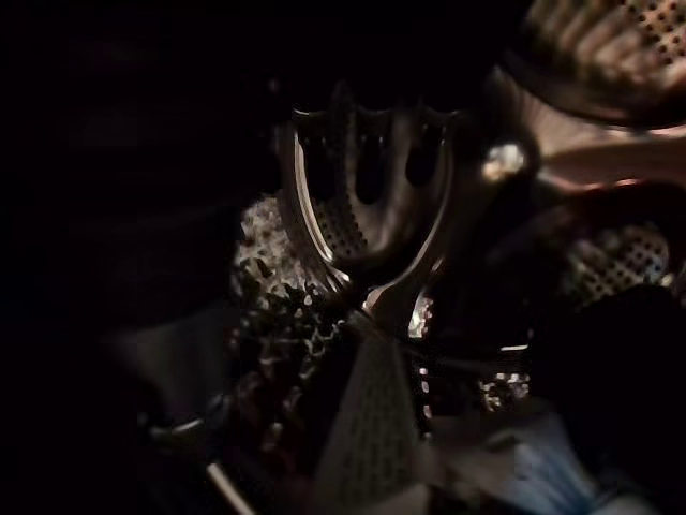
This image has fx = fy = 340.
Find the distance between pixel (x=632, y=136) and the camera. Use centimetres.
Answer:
14.0 centimetres
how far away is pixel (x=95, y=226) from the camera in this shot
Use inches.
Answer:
2.6 inches
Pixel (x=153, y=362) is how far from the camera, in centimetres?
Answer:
8.0 centimetres
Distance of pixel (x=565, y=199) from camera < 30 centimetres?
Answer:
yep
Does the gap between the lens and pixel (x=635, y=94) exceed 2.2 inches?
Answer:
yep
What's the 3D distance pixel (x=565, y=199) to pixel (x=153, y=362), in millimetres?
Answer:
164 millimetres
